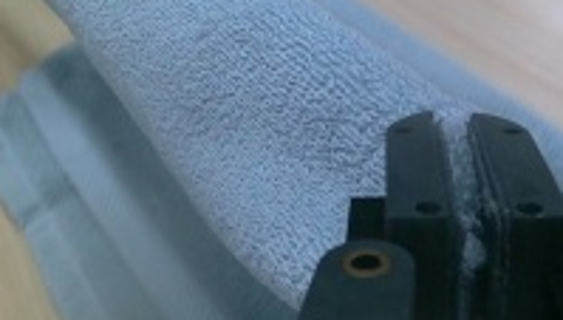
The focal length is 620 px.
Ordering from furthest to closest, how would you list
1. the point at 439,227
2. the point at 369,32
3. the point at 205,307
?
the point at 369,32 → the point at 205,307 → the point at 439,227

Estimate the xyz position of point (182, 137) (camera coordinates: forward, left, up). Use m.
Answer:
(0.186, 0.027, 0.007)

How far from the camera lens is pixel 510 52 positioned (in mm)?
302

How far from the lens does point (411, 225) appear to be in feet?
0.245

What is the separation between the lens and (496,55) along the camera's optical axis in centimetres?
30.4

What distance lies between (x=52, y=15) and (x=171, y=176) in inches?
8.34

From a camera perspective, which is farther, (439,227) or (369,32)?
(369,32)

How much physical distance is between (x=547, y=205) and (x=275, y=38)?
11.8 centimetres

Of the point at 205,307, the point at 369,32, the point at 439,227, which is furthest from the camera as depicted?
the point at 369,32

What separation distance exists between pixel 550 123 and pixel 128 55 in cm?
18.0

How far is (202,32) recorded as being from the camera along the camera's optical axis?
19.3 centimetres

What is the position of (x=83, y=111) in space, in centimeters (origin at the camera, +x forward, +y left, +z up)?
(35.7, 10.4, 2.7)

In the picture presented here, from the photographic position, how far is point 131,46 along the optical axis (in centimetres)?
20.8

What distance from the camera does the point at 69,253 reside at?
0.299m

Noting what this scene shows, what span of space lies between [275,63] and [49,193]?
0.192 meters

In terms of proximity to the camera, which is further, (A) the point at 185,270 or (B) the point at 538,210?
(A) the point at 185,270

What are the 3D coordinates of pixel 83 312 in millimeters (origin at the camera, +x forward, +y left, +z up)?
(275, 79, -62)

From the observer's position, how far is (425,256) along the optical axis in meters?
0.075

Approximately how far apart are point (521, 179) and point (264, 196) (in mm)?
90

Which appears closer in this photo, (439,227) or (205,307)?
(439,227)

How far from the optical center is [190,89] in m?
0.189

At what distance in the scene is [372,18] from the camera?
35.2 cm

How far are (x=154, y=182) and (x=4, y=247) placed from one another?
0.076m
